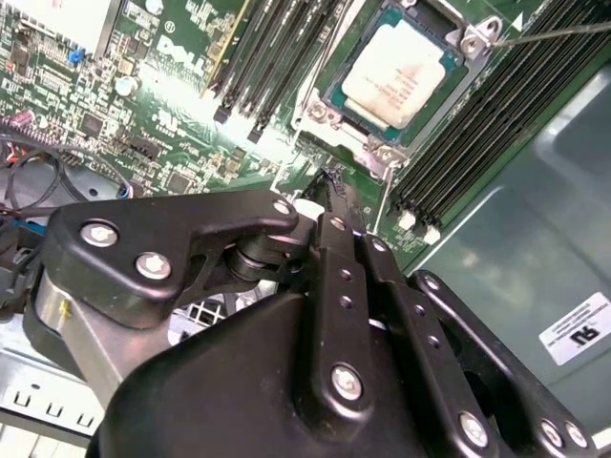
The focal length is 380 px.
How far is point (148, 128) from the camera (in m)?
0.22
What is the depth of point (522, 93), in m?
0.20
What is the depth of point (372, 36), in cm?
18.7
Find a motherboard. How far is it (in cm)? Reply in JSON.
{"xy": [200, 95], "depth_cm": 19.3}
